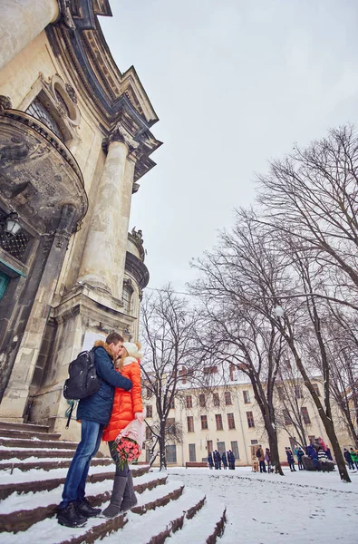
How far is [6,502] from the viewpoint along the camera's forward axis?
227cm

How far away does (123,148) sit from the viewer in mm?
12578

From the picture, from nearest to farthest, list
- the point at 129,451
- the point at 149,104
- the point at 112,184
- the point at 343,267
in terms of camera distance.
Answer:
1. the point at 129,451
2. the point at 343,267
3. the point at 112,184
4. the point at 149,104

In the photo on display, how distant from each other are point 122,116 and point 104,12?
13.1 ft

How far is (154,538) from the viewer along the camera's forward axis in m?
2.50

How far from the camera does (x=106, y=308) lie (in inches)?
298

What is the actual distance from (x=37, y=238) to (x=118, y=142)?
6.75 metres

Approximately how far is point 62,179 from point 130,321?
4413mm

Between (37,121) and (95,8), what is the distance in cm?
945

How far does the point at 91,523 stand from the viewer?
2311 millimetres

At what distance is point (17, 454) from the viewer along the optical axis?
3418 mm

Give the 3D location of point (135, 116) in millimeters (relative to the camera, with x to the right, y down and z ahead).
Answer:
(-2195, -7843, 13914)

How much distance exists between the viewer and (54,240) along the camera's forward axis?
8.20 meters

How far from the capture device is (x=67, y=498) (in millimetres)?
2348

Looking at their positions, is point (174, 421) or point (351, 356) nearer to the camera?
point (351, 356)

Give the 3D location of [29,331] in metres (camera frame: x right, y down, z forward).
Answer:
(-3.71, 1.47, 6.84)

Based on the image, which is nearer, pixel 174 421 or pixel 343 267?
pixel 343 267

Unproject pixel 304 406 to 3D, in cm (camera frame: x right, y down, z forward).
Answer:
(1940, 2088, 4278)

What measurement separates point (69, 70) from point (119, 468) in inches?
553

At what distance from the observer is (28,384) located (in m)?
6.35

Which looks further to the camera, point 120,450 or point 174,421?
point 174,421

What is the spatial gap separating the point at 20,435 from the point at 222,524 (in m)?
3.52

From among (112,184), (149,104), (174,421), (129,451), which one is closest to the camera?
(129,451)
